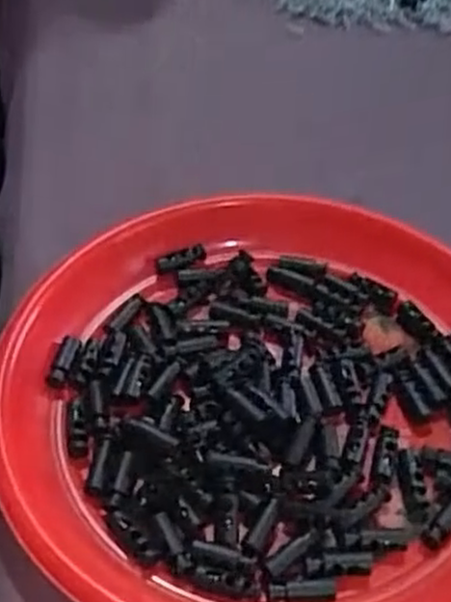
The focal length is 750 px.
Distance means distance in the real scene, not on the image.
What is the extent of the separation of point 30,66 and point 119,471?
0.450 metres

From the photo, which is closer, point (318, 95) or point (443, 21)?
point (443, 21)

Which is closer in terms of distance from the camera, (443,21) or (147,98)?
(443,21)

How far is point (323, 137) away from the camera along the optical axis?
0.703 m

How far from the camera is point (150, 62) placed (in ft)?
2.029

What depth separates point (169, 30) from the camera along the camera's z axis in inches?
22.92

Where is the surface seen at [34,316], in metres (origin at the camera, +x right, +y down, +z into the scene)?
(-0.082, 0.008, 0.323)

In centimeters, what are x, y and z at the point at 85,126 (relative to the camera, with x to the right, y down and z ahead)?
(-12.8, -15.5, 71.1)

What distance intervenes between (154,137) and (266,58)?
15.9cm

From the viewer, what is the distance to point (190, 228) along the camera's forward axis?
38.0cm

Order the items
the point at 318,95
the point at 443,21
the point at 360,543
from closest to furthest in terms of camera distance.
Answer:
the point at 360,543 < the point at 443,21 < the point at 318,95

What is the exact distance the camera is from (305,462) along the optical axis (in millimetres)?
291

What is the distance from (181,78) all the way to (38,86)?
13.2 centimetres

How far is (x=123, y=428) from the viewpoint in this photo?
0.297 m

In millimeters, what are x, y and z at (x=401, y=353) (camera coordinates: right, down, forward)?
(79, 24, 333)

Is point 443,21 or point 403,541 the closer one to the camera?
point 403,541

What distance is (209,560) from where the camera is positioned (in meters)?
0.264

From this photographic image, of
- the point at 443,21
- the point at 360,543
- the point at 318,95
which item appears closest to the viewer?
the point at 360,543

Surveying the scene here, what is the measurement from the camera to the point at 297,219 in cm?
37.3

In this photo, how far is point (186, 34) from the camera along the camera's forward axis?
585 millimetres

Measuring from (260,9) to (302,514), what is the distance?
0.401 metres

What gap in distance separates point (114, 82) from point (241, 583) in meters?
0.492

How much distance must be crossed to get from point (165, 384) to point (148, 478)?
4.7 centimetres
